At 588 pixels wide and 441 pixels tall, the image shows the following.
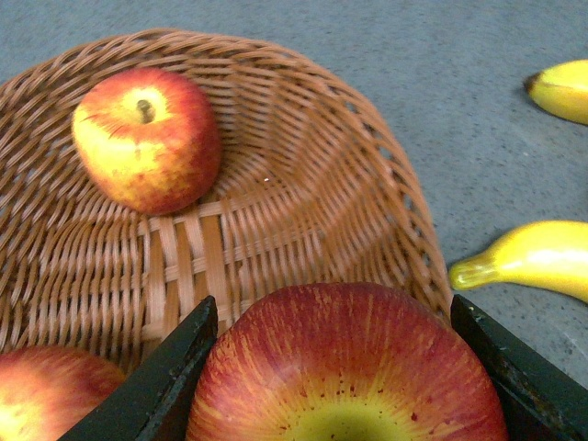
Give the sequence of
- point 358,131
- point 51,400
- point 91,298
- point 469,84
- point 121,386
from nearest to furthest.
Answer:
point 121,386 → point 51,400 → point 358,131 → point 91,298 → point 469,84

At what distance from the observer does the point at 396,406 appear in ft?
0.210

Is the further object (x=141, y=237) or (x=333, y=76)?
(x=141, y=237)

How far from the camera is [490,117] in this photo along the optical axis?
265mm

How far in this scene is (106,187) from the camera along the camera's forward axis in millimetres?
179

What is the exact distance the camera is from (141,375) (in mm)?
69

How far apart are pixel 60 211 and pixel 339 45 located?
0.785ft

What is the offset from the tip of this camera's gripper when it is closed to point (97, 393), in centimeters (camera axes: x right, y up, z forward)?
(-7.9, -3.8, 2.7)

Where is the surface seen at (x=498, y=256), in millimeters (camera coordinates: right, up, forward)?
(109, -17, 195)

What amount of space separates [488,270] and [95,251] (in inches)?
8.57

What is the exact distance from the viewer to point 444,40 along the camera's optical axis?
303 millimetres

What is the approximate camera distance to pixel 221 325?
188 millimetres

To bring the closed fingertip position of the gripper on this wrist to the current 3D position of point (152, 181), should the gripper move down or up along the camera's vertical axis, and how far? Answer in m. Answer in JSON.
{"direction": "up", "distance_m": 0.042}

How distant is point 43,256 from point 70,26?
0.737 ft

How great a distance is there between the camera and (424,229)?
5.94 inches

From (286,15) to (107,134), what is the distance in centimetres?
22.2

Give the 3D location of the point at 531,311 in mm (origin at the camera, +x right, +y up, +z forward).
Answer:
(132, -48, 202)

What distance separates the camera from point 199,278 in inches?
7.90

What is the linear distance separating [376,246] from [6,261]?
0.631ft

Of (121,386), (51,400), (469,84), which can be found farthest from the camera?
(469,84)

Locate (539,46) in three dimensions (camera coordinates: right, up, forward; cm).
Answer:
(20.3, 14.8, 30.0)

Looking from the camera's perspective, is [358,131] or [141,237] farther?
[141,237]

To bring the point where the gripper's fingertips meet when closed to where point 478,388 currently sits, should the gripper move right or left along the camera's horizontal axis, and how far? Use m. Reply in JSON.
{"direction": "right", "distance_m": 0.025}

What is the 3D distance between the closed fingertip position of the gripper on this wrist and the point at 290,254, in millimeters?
103

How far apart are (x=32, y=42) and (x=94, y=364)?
0.990ft

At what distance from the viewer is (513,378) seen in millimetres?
71

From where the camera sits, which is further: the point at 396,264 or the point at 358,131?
the point at 358,131
